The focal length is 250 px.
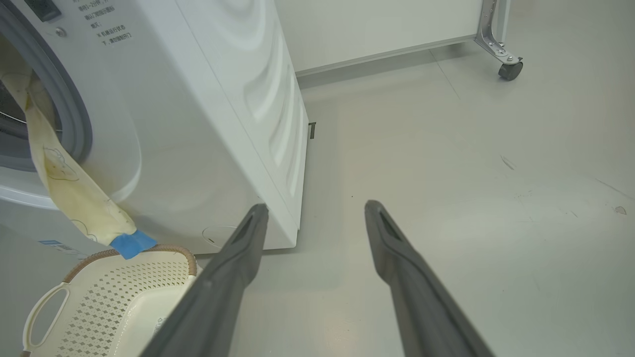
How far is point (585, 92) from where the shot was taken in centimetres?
60.8

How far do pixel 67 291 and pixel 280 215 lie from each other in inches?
16.25

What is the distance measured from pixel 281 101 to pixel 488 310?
503mm

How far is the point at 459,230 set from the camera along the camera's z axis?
18.23 inches

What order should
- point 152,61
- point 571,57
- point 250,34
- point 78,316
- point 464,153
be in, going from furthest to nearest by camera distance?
point 571,57 → point 464,153 → point 78,316 → point 250,34 → point 152,61

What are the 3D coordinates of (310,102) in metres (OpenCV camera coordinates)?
(-0.022, -0.265, 0.869)

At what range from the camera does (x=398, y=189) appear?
1.820ft

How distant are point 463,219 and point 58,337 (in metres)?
0.76

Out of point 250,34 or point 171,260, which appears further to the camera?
point 171,260

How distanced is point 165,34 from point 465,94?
0.77 metres

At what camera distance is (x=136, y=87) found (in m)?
0.23

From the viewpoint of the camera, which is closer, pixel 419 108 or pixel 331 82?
pixel 419 108

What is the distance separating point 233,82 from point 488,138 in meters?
0.59

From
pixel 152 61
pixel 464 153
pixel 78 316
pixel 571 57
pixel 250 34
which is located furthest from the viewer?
pixel 571 57

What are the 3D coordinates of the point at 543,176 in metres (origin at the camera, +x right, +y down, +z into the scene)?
(0.468, -0.004, 0.492)

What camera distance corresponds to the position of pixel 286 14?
0.74 meters

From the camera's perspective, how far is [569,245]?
40.0cm

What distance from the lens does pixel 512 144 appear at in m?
0.56

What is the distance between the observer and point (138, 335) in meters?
0.47

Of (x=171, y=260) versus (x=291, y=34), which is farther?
(x=291, y=34)

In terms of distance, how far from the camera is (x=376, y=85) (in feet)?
2.79

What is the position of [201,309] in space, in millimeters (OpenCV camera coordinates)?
(-29, 34, 62)

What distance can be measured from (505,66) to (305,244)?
0.76 meters
